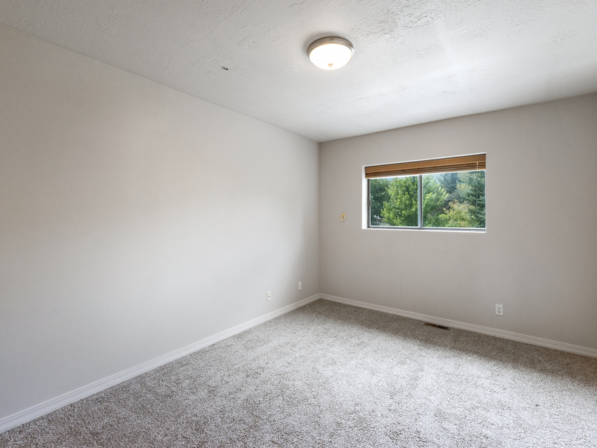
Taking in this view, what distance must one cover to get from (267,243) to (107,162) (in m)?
1.90

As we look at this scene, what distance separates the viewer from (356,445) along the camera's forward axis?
171 cm

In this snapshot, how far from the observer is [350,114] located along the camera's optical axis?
10.9ft

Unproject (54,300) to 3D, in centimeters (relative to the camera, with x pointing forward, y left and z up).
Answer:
(213, 164, -52)

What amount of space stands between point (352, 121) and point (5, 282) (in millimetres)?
3320

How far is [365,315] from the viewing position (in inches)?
153

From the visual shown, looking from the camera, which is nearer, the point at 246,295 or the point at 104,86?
the point at 104,86

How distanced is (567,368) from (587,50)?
8.02 feet

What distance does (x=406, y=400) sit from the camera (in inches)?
83.1

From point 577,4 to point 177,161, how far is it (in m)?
2.95

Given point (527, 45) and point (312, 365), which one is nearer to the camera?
point (527, 45)

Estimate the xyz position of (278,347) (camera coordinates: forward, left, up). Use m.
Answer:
(3.01, 0.19, -1.22)

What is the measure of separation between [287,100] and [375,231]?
2044mm

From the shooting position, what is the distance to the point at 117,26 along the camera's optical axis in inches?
74.8

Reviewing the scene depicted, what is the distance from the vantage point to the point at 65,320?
218cm

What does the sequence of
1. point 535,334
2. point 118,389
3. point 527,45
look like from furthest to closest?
point 535,334 → point 118,389 → point 527,45

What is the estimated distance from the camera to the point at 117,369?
2.45m

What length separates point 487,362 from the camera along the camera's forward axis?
8.53 feet

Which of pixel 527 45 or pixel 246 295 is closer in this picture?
pixel 527 45

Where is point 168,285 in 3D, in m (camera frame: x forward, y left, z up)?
(2.78, 1.16, -0.55)

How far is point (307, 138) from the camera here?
4358 mm

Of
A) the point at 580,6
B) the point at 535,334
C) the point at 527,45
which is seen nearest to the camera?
the point at 580,6

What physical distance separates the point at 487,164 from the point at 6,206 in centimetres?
404
